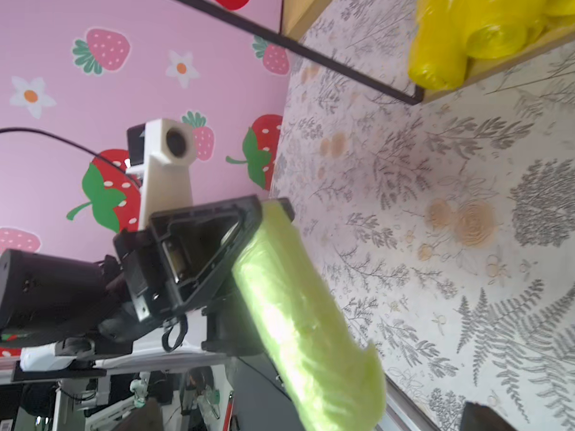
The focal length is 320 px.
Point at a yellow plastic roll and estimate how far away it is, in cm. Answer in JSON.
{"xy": [331, 374], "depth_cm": 17.0}
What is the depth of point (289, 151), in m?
0.652
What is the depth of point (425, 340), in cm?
32.6
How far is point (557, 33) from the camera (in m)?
0.235
